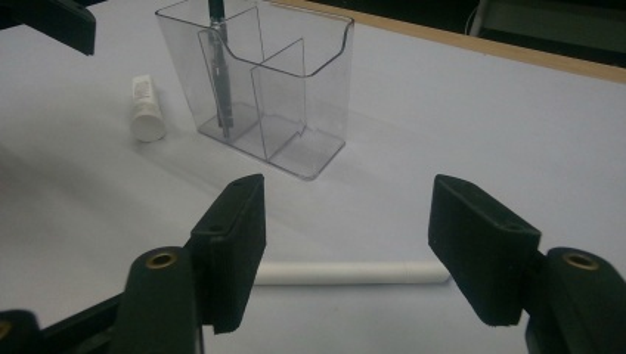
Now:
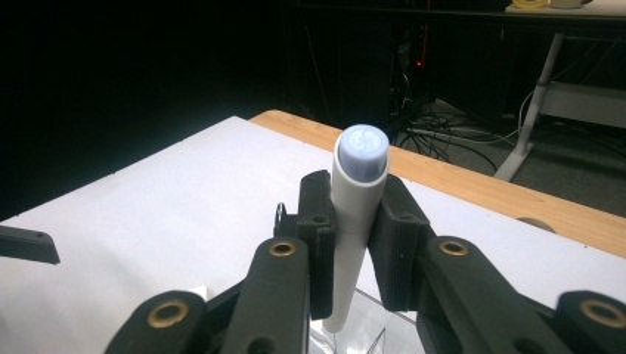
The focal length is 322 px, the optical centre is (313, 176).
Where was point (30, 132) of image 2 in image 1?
out of view
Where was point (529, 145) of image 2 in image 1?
hidden
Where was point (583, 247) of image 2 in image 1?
[483, 54]
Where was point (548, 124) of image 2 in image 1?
hidden
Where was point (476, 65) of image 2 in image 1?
out of view
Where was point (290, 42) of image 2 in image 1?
out of view
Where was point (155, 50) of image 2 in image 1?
out of view
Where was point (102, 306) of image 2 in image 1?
[49, 100]
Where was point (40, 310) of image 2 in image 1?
out of view
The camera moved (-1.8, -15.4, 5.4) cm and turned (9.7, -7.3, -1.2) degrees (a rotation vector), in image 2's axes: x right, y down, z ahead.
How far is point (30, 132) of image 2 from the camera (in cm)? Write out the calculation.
Match in image 1: out of view, so can't triangulate
Depth by eye ≈ 77.1 cm
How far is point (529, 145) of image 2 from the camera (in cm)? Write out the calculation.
Match in image 1: hidden, so can't triangulate
Depth by eye ≈ 162.3 cm
